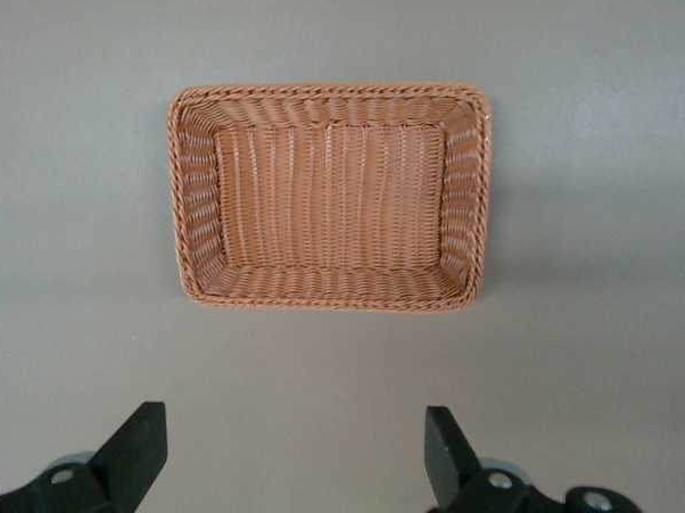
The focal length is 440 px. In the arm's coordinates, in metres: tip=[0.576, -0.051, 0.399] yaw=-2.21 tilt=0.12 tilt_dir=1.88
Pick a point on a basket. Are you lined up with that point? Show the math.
Basket: at (335, 196)
Where the gripper would land: (339, 253)
Gap right in the image ≈ -0.004 m
Gap up in the image ≈ 0.071 m
Image right, in the arm's axes = (cos(yaw), sin(yaw)) = (cos(-2.21), sin(-2.21)) = (-0.597, -0.803)
Image up, in the arm's axes = (-sin(yaw), cos(yaw)) = (0.803, -0.597)
Move = gap right · image right + gap up · image up = -0.004 · (-0.597, -0.803) + 0.071 · (0.803, -0.597) = (0.059, -0.039) m
Target = tip + move = (0.576, -0.051) + (0.059, -0.039) = (0.635, -0.090) m
Distance to move = √(0.059² + (-0.039)²) = 0.071 m
Lined up (within 0.02 m)? 0.071 ≥ 0.02, so no
